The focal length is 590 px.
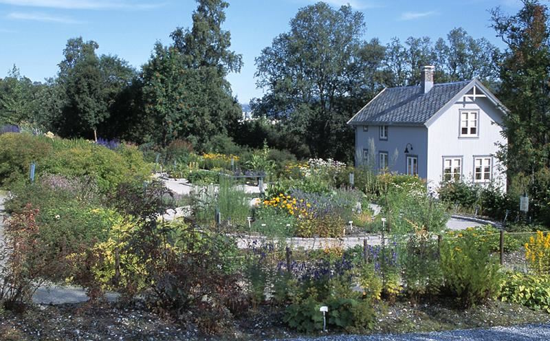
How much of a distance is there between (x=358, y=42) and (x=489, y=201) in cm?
2680

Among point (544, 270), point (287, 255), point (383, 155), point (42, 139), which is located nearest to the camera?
point (287, 255)

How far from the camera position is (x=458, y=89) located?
29188 mm

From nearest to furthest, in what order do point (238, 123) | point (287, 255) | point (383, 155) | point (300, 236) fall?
point (287, 255) → point (300, 236) → point (383, 155) → point (238, 123)

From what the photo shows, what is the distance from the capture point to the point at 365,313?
19.9 feet

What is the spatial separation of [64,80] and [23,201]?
29.5m

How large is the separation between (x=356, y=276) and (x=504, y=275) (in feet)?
7.09

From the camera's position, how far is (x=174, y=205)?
6.49 m

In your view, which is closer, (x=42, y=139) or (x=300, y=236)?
(x=300, y=236)

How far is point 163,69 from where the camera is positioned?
3312 cm

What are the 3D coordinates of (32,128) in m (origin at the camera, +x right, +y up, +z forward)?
(-12.22, 2.13, 29.73)

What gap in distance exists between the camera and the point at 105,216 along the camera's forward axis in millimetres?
10195

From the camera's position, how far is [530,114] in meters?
16.5

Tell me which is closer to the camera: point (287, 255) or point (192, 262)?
point (192, 262)

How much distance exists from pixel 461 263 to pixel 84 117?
103 ft

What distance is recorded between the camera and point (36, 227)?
6289mm

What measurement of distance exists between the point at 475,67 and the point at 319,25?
14.2 metres

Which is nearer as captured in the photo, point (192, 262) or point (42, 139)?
point (192, 262)

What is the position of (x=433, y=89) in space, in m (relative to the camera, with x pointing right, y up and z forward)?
(8.44, 4.30, 31.41)

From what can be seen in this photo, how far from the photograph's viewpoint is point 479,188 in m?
18.2

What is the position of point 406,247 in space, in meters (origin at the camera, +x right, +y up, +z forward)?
(1.73, -1.01, 7.76)

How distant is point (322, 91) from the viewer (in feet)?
139

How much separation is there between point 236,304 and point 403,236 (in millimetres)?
3295
